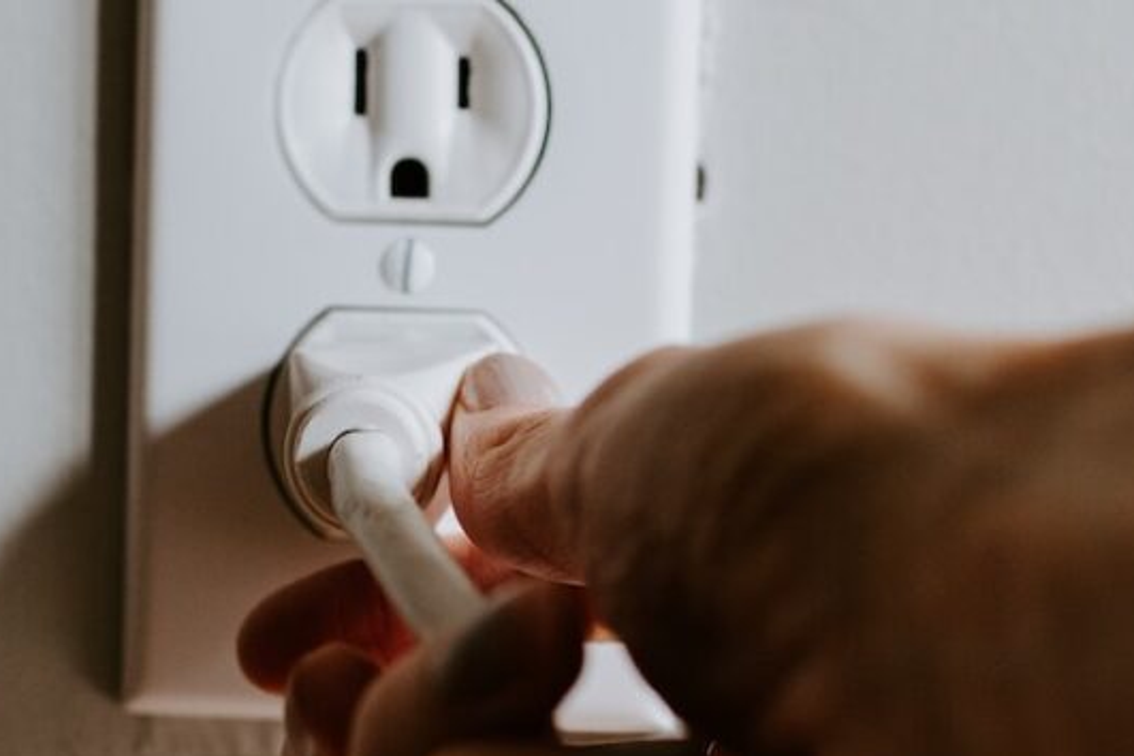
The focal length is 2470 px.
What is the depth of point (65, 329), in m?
0.332
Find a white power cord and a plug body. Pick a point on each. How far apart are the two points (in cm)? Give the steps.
White power cord: pixel (398, 534), depth ≈ 26.0 cm
Plug body: pixel (372, 398), depth ≈ 29.9 cm
Offset in the image plane ≈ 1.7 cm
Depth offset = 29.9 − 26.0 = 3.9 cm
Straight-line distance = √(offset in the image plane² + depth offset²) = √(1.7² + 3.9²) = 4.3 cm
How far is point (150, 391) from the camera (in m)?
0.324
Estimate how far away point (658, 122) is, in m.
0.322
